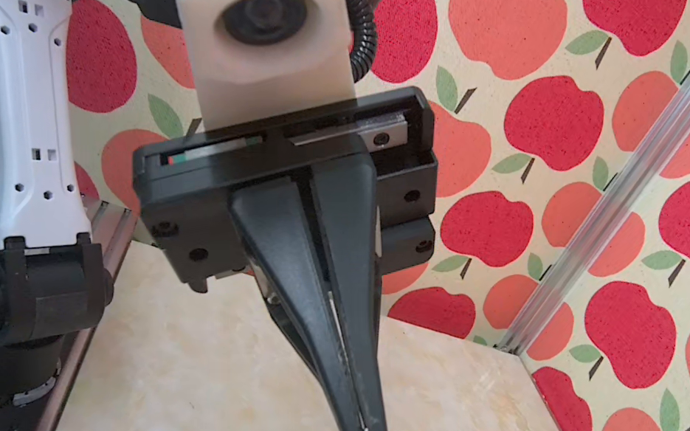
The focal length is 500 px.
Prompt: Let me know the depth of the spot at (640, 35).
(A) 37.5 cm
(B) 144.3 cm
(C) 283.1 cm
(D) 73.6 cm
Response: D

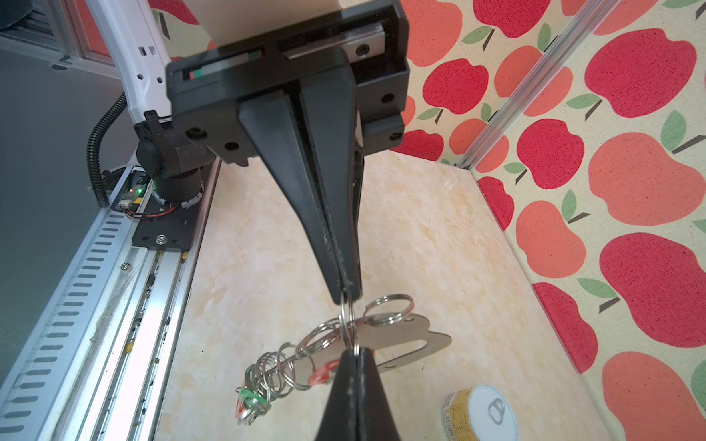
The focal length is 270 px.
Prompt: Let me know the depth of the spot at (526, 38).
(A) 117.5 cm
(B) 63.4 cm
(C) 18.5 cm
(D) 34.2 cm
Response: B

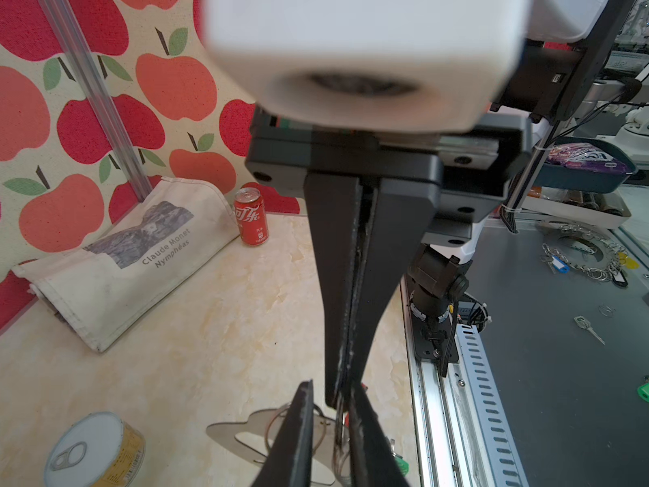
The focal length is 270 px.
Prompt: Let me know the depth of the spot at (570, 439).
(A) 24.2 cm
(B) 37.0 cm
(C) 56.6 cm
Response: B

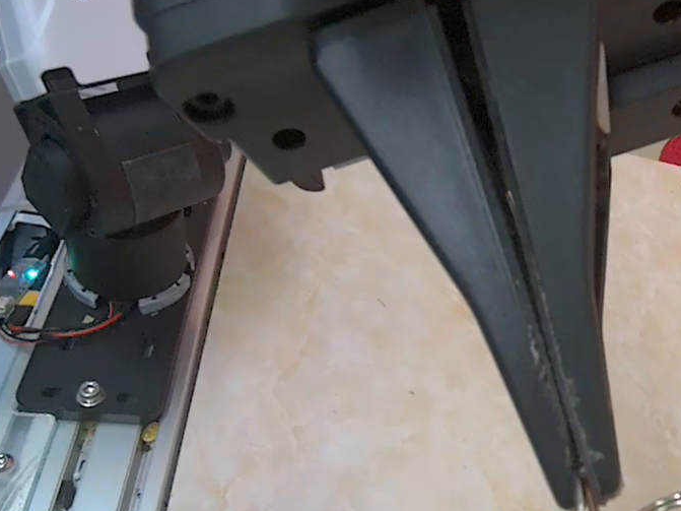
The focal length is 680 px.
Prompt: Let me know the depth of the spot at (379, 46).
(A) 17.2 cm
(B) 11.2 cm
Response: B

